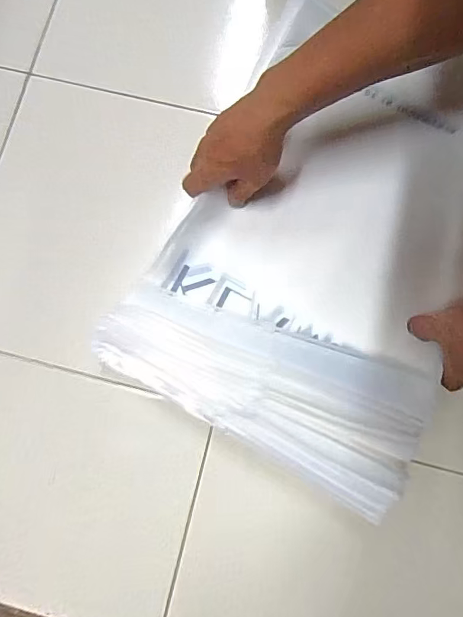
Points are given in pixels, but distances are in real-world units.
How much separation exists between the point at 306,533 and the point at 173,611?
140 millimetres

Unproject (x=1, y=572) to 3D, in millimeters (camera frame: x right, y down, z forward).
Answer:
(-212, 238, 511)

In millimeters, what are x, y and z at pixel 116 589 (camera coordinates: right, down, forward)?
(-105, 257, 512)

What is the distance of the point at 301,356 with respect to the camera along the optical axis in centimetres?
44.0

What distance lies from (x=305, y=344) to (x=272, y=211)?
14.2cm

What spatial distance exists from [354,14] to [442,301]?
0.284 metres

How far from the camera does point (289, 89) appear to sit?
33.2 cm

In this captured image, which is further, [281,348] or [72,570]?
[72,570]

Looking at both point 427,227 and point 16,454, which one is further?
point 16,454

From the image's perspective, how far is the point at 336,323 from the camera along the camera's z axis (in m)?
0.464

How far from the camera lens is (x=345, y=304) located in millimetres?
468

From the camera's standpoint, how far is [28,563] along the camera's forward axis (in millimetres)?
516

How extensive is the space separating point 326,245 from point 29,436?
1.217 feet

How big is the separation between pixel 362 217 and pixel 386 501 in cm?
25.9

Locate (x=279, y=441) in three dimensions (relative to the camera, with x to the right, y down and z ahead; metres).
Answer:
(0.045, 0.108, 0.427)

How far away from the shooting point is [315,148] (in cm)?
46.9

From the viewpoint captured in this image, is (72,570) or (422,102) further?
(72,570)

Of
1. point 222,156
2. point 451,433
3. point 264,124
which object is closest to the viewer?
point 264,124

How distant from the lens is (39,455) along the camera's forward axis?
1.760 ft

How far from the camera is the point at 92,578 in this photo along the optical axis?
514 millimetres

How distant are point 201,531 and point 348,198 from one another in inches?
14.11

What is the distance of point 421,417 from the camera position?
43.0 cm

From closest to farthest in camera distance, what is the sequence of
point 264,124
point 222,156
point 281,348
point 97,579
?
point 264,124, point 222,156, point 281,348, point 97,579
